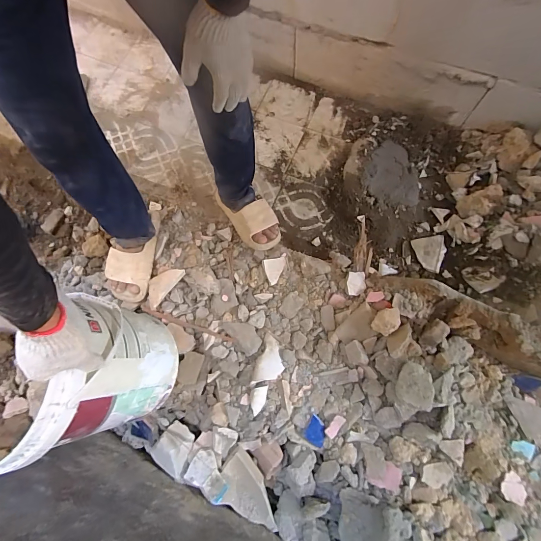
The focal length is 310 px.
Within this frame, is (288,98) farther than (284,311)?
Yes

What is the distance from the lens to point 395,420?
0.733 m

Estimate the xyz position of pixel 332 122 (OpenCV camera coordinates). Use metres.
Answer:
(0.208, -0.501, 1.060)

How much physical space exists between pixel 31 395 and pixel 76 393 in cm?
7.0

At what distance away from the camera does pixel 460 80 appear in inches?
34.14

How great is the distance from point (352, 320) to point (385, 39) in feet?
2.523

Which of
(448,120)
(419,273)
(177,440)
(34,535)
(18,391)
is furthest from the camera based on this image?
(448,120)

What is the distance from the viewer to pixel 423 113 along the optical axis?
3.315 feet

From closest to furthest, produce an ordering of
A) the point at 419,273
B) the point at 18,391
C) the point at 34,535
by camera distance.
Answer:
the point at 34,535 < the point at 18,391 < the point at 419,273

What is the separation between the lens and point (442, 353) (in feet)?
2.349

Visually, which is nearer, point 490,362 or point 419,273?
point 490,362

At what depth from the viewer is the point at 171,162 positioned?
1.045m

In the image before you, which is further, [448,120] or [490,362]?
[448,120]

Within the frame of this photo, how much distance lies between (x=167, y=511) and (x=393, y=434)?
21.03 inches

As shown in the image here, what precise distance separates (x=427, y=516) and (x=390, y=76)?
1171 millimetres

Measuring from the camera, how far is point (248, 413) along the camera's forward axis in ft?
2.553

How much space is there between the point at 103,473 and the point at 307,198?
2.845 feet

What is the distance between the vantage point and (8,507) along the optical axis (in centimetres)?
47.3

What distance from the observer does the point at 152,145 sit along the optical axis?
1056mm

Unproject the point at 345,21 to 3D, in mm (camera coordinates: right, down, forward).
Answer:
(208, -692, 871)

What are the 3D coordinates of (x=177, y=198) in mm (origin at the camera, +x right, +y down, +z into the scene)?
(-294, -230, 996)

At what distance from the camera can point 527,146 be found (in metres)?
0.859

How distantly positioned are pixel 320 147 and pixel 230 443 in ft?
2.998
